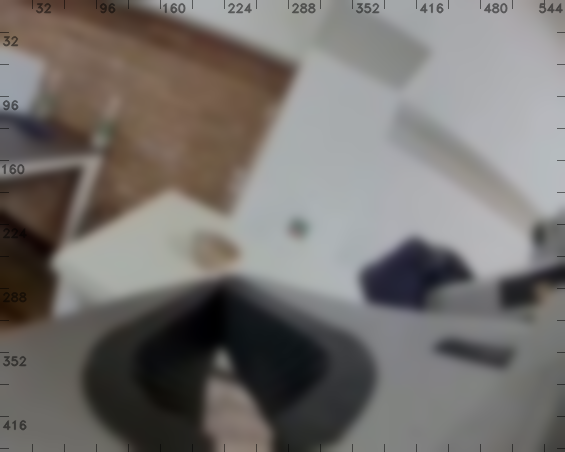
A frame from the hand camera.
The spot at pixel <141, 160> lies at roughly 0.895 meters from the camera.
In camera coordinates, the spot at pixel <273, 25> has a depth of 0.717 meters.
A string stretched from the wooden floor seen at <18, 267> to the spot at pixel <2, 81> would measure 0.905 meters.
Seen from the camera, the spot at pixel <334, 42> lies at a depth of 0.719 meters.
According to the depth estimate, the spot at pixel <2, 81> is 0.353 meters from the camera.
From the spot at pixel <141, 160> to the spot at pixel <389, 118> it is 1.025 meters.
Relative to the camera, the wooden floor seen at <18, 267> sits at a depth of 0.769 meters.
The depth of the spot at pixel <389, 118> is 0.865 meters.
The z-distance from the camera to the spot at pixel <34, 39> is 0.551 meters.
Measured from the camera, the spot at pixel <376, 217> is 1.179 meters away.
